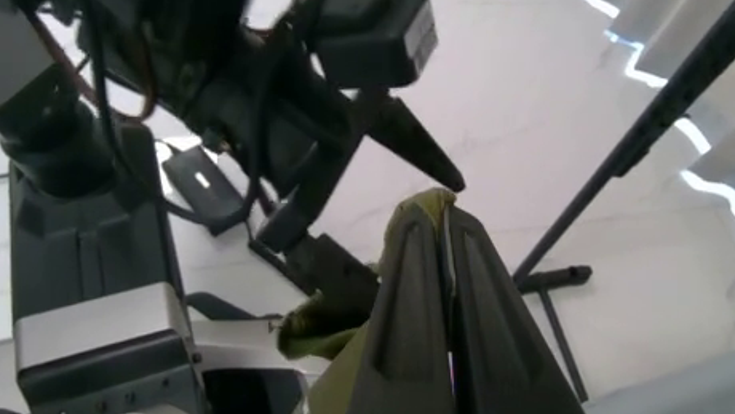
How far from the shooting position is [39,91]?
463 mm

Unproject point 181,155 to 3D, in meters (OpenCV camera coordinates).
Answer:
(-0.420, -0.114, 1.209)

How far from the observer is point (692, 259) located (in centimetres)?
126.1

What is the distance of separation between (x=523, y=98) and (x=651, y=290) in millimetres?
626

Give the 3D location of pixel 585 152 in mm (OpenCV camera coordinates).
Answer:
(598, -149, 1408)

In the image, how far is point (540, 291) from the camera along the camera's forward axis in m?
1.161

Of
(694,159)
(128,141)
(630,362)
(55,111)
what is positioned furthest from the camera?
(694,159)

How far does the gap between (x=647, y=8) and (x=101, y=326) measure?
66.10 inches

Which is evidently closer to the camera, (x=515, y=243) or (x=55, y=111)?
(x=55, y=111)

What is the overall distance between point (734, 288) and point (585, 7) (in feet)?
3.303

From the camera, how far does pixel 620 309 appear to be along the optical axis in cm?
116.8

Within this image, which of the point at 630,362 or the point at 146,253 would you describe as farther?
the point at 630,362

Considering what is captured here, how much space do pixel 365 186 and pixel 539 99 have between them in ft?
1.980

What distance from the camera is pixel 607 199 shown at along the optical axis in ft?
4.379

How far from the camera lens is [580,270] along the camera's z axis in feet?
3.831

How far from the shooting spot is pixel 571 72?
5.116ft

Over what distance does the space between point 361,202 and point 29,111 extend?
0.828m

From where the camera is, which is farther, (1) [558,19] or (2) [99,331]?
(1) [558,19]

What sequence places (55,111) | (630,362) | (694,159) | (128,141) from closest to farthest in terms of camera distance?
(55,111) → (128,141) → (630,362) → (694,159)

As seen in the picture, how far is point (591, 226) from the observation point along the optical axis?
4.210 ft

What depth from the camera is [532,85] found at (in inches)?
59.57

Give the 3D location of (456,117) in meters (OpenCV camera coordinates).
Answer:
(0.241, -0.240, 1.414)

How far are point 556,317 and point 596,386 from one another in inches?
6.48
